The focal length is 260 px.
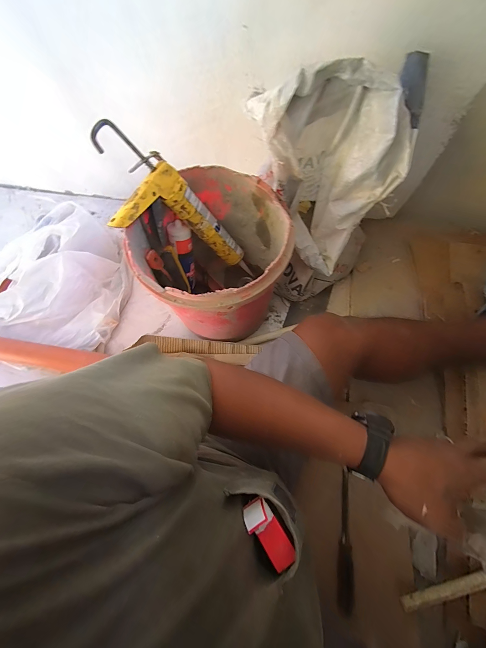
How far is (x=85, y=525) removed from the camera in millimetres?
123

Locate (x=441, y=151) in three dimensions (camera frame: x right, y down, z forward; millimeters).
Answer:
(424, -371, 567)

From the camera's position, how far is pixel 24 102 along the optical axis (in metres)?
0.793

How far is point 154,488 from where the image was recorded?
0.522 ft

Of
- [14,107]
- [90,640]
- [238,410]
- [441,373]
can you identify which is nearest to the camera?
[90,640]

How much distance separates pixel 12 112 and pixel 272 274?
990mm

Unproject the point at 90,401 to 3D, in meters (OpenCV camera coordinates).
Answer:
(-0.096, 0.049, 0.167)

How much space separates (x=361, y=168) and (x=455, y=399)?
20.38 inches

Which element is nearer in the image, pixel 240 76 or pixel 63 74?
pixel 240 76

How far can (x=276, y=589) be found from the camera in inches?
8.25

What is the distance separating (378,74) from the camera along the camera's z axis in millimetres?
381

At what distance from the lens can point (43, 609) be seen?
0.103 meters

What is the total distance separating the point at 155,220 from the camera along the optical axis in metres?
0.478

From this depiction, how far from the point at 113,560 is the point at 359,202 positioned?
1.970 feet

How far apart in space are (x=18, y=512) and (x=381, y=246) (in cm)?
85.5

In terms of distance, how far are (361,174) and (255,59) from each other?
285mm

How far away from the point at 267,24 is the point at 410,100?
269 mm

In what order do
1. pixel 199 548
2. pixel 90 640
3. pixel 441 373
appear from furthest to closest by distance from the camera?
pixel 441 373
pixel 199 548
pixel 90 640

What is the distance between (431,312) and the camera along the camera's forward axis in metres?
0.647

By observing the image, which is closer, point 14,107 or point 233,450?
point 233,450

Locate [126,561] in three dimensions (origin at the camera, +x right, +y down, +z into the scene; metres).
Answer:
(-0.057, 0.117, 0.130)

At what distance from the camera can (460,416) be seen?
0.562 meters

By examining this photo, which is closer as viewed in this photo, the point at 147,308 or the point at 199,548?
the point at 199,548
